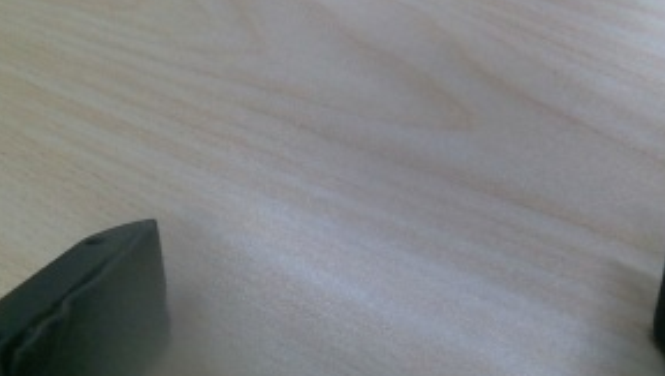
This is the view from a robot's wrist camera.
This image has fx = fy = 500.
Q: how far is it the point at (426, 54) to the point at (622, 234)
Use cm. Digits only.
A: 7
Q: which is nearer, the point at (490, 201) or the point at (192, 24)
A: point at (490, 201)
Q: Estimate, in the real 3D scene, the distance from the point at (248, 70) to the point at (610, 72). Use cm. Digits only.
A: 10
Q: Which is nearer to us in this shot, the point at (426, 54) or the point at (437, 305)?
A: point at (437, 305)
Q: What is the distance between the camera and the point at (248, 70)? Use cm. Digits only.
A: 15
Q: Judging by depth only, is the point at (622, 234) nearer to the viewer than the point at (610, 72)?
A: yes
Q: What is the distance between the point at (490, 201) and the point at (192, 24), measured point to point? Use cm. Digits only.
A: 10
